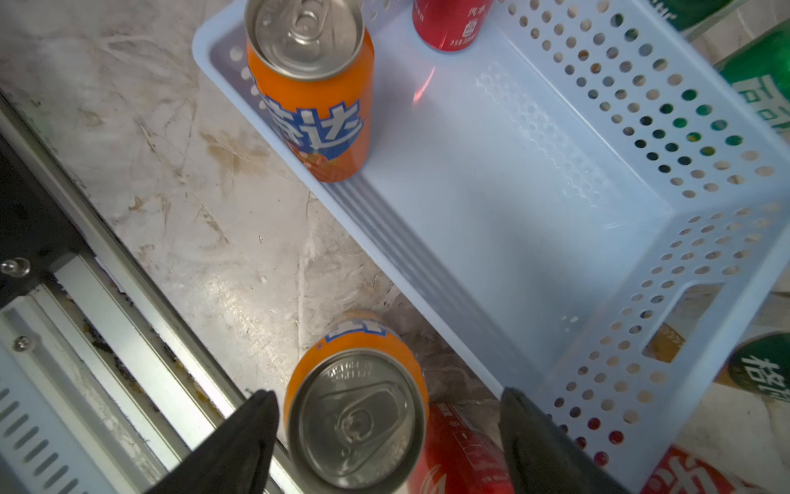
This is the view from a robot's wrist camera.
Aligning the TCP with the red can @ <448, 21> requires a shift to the right.
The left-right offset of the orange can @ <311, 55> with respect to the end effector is 3.7 cm to the left.
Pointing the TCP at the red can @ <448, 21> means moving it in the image up.
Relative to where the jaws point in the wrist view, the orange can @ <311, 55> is 10.4 cm up.
